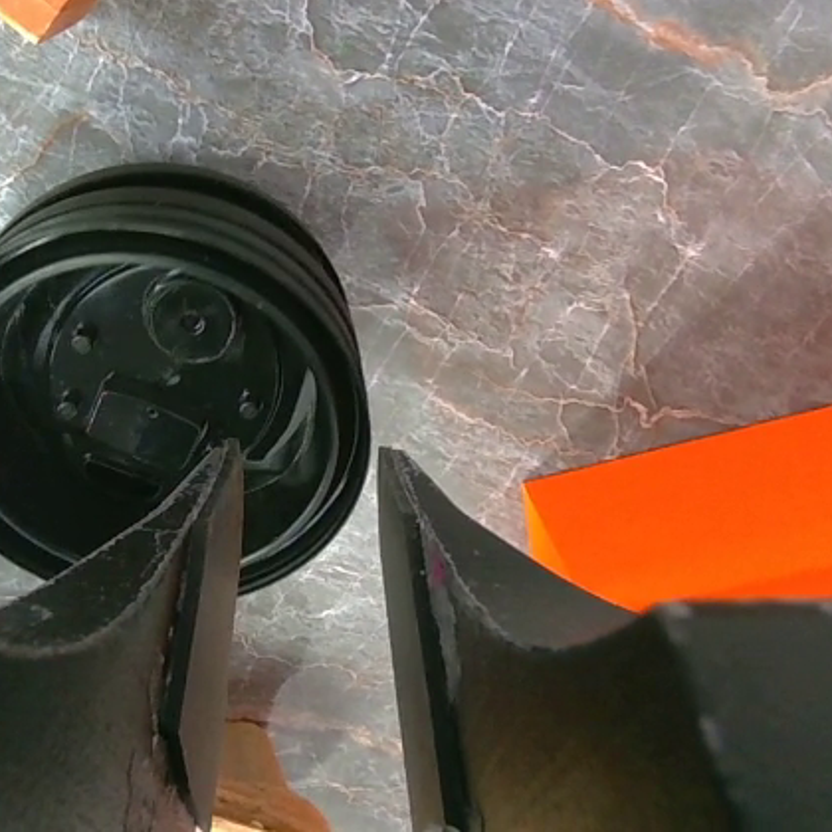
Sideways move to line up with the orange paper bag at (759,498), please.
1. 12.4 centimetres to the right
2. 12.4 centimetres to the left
1
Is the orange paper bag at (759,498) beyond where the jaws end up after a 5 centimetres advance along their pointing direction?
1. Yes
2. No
2
